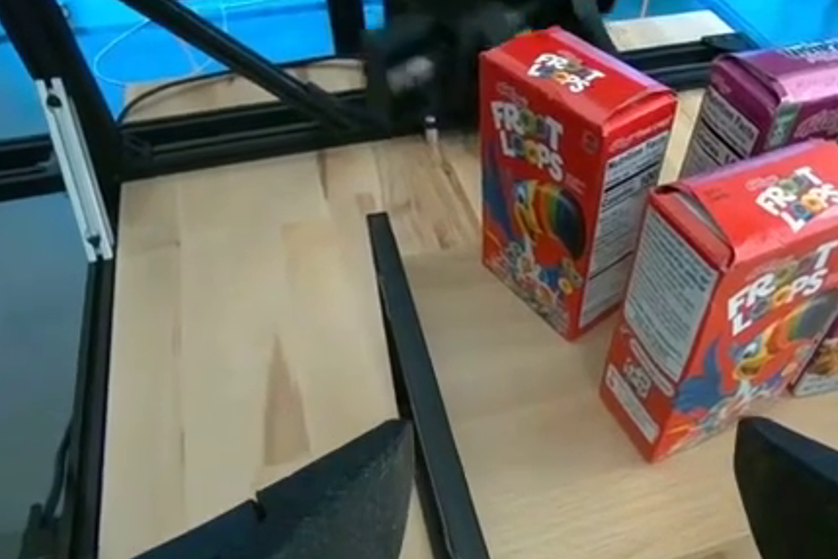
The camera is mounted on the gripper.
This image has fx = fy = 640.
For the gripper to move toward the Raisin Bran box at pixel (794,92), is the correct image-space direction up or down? Up.
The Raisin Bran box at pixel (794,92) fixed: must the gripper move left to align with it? No.
